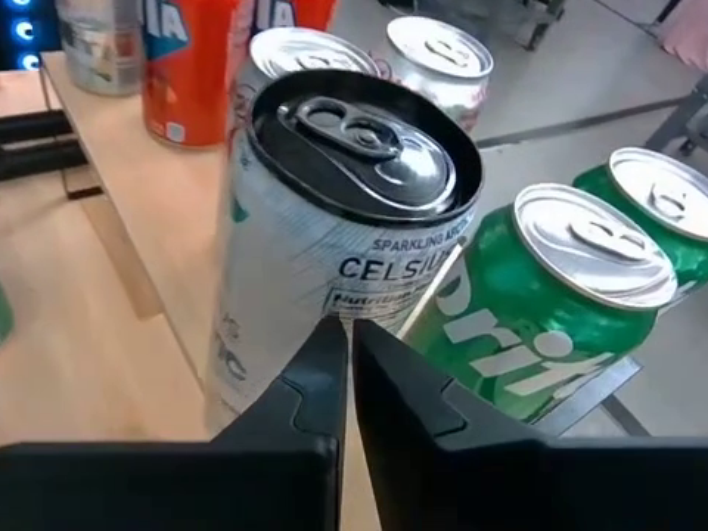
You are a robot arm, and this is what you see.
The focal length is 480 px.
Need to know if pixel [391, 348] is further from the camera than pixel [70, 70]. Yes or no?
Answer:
no
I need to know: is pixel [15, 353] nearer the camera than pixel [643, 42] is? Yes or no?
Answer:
yes
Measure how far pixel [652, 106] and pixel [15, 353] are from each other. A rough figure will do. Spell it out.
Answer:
three thousand six hundred forty-six millimetres
